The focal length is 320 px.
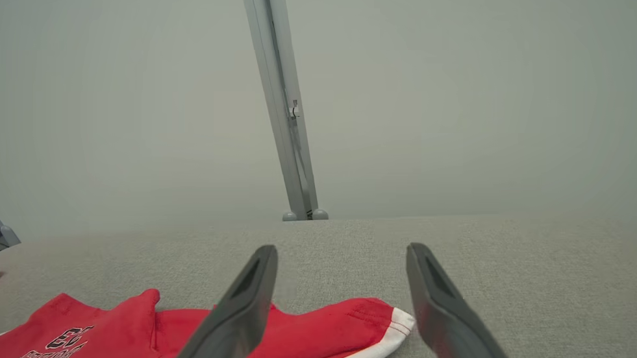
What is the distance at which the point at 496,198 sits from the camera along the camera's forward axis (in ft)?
2.267

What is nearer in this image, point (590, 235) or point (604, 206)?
point (590, 235)

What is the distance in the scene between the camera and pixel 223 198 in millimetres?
836

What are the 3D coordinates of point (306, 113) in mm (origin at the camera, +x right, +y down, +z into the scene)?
(-25, -138, 716)

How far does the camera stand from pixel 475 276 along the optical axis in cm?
31.0

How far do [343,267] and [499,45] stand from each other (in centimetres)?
50.6

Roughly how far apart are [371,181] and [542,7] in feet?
1.426

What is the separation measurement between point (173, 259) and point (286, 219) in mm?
409

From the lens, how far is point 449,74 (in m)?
0.624

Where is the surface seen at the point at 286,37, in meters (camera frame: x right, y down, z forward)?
(-0.062, -0.270, 0.667)

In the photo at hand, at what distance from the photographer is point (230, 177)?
0.806 meters

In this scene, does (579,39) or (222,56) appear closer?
(579,39)

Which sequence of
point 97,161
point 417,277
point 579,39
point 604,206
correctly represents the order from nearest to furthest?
point 417,277 < point 579,39 < point 604,206 < point 97,161

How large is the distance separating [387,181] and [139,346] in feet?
1.931

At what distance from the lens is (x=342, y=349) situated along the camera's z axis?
0.229m

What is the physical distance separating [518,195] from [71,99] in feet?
3.445

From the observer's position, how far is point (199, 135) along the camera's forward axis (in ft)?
2.550

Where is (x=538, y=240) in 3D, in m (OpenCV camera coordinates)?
(0.265, 0.073, 0.363)

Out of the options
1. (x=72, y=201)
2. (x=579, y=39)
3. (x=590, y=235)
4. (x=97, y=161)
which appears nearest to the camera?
(x=590, y=235)

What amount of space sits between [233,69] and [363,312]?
0.602 m

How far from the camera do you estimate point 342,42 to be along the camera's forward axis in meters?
0.647

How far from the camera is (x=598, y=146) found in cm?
60.5

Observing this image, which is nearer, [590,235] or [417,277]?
[417,277]
